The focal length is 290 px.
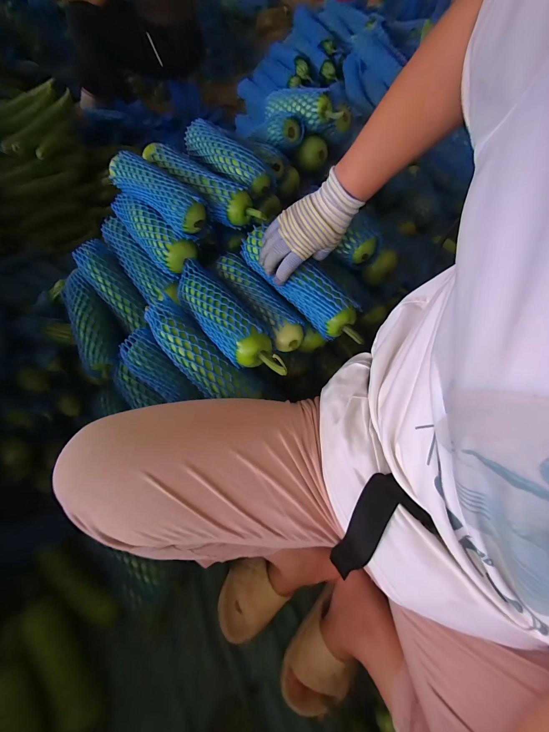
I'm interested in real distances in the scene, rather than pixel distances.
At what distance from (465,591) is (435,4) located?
2.072 metres

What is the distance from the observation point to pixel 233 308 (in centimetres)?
43.9

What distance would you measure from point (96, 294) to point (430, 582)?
644 millimetres

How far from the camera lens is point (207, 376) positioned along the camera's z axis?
0.439 m

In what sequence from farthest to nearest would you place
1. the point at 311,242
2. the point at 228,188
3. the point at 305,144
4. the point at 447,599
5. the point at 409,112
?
the point at 305,144 > the point at 228,188 > the point at 311,242 > the point at 409,112 > the point at 447,599

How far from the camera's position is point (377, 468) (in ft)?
0.929

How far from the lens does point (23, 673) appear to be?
0.428 meters

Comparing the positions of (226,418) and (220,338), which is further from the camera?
(220,338)

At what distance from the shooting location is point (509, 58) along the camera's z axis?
16.6 centimetres

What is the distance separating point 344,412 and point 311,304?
0.174m

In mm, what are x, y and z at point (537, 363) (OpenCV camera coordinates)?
(116, -1, 128)

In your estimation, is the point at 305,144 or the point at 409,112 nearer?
the point at 409,112

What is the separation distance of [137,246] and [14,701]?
0.722 m

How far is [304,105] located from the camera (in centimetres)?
56.7

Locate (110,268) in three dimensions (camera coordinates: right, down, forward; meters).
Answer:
(-0.305, -0.181, 0.541)

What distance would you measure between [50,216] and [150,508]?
1.137 meters

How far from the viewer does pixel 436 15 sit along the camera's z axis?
1.267 metres

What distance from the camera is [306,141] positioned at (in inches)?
23.63

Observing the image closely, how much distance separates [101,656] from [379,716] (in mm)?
443

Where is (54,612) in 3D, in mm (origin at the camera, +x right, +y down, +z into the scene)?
(-365, 409, 482)

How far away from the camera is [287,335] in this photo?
1.453 ft

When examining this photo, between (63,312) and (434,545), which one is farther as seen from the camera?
(63,312)

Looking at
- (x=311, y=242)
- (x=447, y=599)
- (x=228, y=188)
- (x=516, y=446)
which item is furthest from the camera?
(x=228, y=188)
